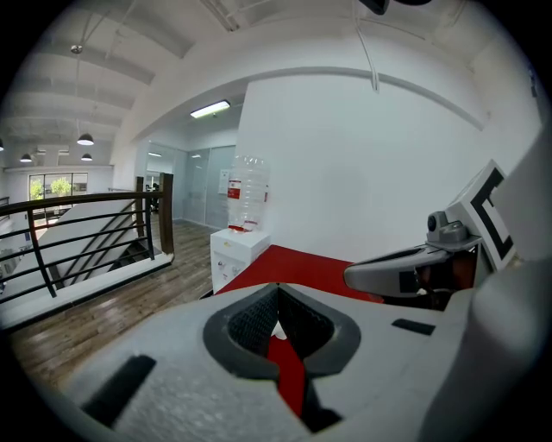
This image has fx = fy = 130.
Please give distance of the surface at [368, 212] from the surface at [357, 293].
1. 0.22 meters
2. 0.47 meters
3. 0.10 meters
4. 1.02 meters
2
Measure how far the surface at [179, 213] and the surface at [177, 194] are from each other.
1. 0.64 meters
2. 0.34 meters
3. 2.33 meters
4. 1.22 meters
1
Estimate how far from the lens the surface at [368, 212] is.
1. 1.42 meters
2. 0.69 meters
2
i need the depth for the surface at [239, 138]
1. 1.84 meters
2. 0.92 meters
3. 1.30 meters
2
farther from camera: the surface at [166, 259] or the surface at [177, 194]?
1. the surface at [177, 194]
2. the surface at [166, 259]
1
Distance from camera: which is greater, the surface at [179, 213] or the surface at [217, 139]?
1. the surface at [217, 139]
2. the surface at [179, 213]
2
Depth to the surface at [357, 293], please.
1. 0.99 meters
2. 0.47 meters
2
